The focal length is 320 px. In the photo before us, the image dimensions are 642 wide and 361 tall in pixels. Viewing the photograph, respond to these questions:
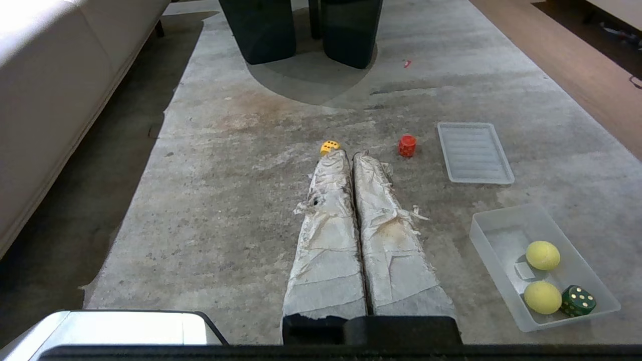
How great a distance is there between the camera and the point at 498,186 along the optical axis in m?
0.915

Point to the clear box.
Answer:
(494, 253)

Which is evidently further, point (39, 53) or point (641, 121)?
point (641, 121)

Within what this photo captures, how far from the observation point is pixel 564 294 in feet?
2.188

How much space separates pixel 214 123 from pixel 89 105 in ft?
1.260

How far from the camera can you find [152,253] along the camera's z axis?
840 millimetres

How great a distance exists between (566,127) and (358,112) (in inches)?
27.53

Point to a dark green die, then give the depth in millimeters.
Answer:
(578,300), 644 millimeters

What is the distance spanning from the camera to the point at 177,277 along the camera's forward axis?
79.2 centimetres

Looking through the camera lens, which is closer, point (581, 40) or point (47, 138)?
point (47, 138)

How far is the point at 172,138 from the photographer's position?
1150 mm

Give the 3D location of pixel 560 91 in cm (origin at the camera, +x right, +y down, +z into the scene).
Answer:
(91.2, -34.9, 120.7)

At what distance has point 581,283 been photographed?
678 millimetres

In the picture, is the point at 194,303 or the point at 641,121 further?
the point at 641,121

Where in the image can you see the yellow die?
[329, 147]

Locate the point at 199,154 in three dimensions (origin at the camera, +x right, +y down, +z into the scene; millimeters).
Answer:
(-412, -96, 1083)

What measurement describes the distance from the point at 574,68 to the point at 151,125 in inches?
67.42

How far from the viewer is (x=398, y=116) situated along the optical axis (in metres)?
1.153

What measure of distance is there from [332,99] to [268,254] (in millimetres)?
684

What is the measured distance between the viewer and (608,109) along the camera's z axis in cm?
113.1
